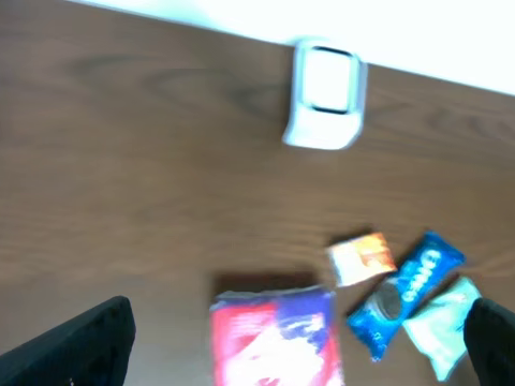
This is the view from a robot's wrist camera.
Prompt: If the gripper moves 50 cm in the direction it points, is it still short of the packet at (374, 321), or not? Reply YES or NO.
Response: NO

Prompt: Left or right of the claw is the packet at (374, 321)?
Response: right

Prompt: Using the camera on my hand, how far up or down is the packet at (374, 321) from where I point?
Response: 25.9 cm down

